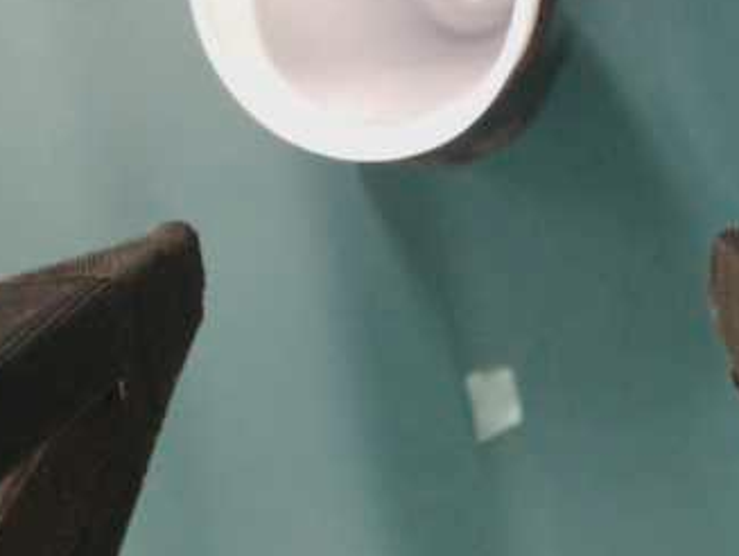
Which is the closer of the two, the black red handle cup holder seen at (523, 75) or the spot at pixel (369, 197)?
The black red handle cup holder seen at (523, 75)
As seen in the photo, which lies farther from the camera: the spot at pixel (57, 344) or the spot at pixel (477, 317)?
The spot at pixel (477, 317)
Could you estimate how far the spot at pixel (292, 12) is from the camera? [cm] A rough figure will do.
Approx. 33 cm
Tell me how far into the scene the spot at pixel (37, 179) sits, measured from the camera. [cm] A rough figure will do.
Approx. 40 cm
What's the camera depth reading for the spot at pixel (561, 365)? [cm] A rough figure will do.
Approx. 37 cm
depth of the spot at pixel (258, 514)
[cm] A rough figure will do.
Approx. 38 cm
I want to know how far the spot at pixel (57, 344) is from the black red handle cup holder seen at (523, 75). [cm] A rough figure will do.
Approx. 24 cm
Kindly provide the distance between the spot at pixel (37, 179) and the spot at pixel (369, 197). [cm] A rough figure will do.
Approx. 9 cm
